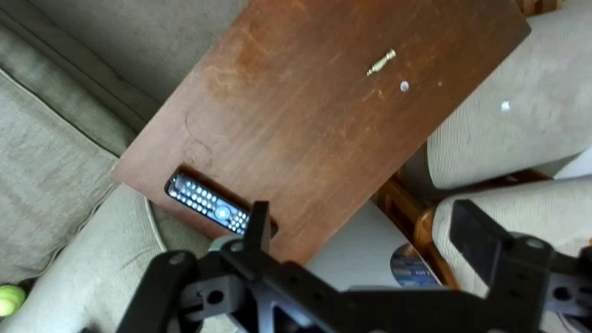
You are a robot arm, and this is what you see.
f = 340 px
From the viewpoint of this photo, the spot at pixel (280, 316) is 0.098 m away.
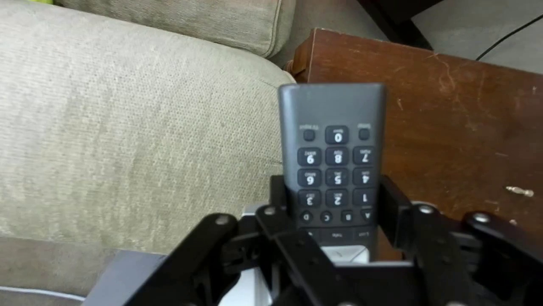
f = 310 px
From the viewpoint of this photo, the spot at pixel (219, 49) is 0.411 m away.
